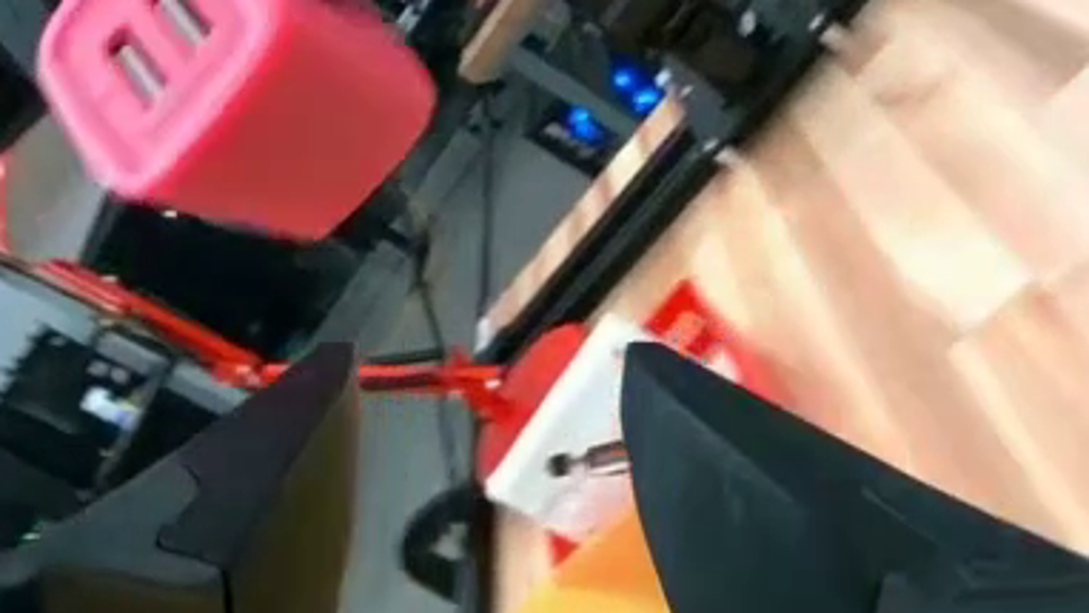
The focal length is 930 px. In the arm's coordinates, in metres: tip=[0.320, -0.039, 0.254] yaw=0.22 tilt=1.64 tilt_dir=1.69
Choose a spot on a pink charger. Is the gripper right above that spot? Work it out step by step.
Pink charger: pixel (238, 86)
Going straight down, the gripper lands at: (495, 386)
Error right in the picture ≈ 0.013 m, after correcting for the viewing angle (in raw pixels, the point is left of the landing spot)
Error up in the picture ≈ 0.003 m
Picture right, in the arm's axes = (cos(yaw), sin(yaw)) = (cos(0.22), sin(0.22)) = (0.976, 0.218)
Picture up, in the arm's axes = (-sin(yaw), cos(yaw)) = (-0.218, 0.976)
Move = error right × picture right + error up × picture up = 0.013 × (0.976, 0.218) + 0.003 × (-0.218, 0.976) = (0.012, 0.006) m
New position = tip + move = (0.320, -0.039) + (0.012, 0.006) = (0.332, -0.033) m
Length of the move = √(0.012² + 0.006²) = 0.013 m
Lined up (within 0.02 m)? 0.013 < 0.02, so yes
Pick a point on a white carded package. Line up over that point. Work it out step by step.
White carded package: pixel (571, 500)
Going straight down, the gripper lands at: (495, 386)
Error right in the picture ≈ -0.130 m, after correcting for the viewing angle (in raw pixels, the point is right of the landing spot)
Error up in the picture ≈ 0.341 m, after correcting for the viewing angle (in raw pixels, the point is below the landing spot)
Picture right, in the arm's axes = (cos(yaw), sin(yaw)) = (cos(0.22), sin(0.22)) = (0.976, 0.218)
Picture up, in the arm's axes = (-sin(yaw), cos(yaw)) = (-0.218, 0.976)
Move = error right × picture right + error up × picture up = -0.130 × (0.976, 0.218) + 0.341 × (-0.218, 0.976) = (-0.201, 0.304) m
New position = tip + move = (0.320, -0.039) + (-0.201, 0.304) = (0.119, 0.265) m
Length of the move = √((-0.201)² + 0.304²) = 0.364 m
Lined up before moving (within 0.02 m)? 0.364 ≥ 0.02, so no
